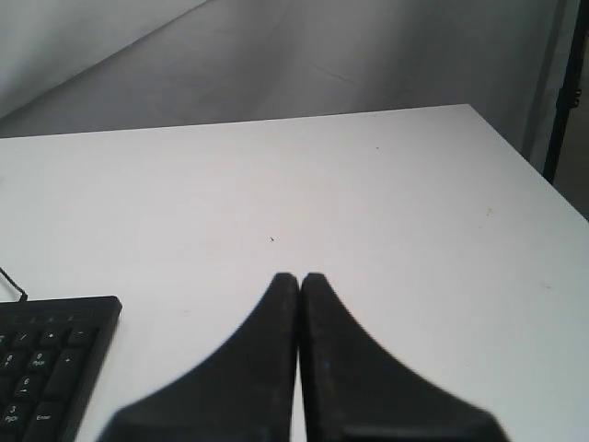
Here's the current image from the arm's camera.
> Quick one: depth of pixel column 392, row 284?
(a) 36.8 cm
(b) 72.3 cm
a
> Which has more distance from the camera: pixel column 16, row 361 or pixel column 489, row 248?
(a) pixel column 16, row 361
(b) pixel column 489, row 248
b
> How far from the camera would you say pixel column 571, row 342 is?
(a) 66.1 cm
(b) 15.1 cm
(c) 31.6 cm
c
